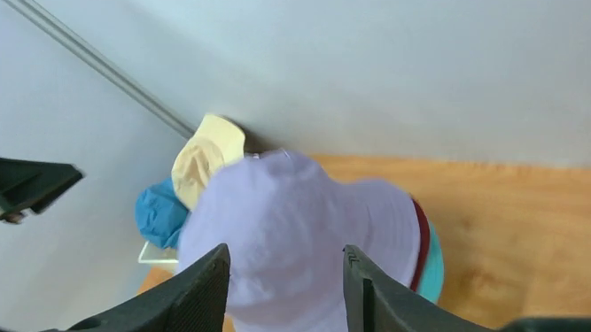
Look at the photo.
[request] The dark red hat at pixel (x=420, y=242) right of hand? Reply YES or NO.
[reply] YES
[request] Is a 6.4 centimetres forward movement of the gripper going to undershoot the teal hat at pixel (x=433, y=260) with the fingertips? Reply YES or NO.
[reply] YES
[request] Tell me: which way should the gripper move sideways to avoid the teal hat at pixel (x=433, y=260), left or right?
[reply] left
